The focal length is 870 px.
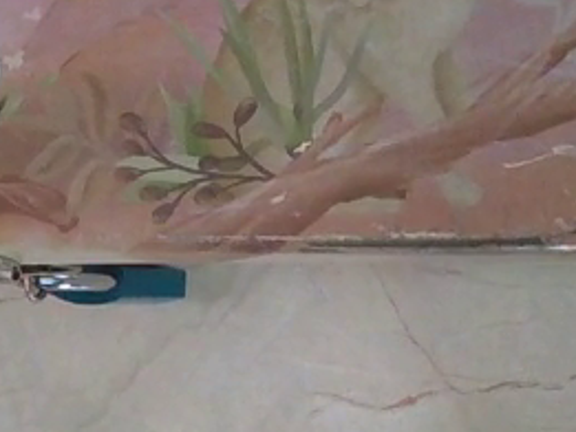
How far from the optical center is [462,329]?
8.03 inches

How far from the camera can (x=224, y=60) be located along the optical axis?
5.34 inches

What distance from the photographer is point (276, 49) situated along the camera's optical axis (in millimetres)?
133

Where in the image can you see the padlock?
(126, 283)

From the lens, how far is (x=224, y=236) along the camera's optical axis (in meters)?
0.133

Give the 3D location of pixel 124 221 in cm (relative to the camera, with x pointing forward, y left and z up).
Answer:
(14.0, 2.7, -0.1)

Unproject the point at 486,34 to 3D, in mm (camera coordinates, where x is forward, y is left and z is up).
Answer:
(121, -26, 24)

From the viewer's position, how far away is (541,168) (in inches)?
4.61

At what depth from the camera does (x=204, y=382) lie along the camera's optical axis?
227mm

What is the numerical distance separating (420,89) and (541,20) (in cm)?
1.7

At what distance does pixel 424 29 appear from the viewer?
0.124 metres

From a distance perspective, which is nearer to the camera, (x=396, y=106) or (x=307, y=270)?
(x=396, y=106)

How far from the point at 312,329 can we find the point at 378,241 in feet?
0.315

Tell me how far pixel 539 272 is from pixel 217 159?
0.095m

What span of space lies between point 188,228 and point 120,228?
0.042ft

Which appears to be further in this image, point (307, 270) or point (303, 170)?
point (307, 270)

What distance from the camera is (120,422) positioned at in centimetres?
23.6

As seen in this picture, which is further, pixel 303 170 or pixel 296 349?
pixel 296 349
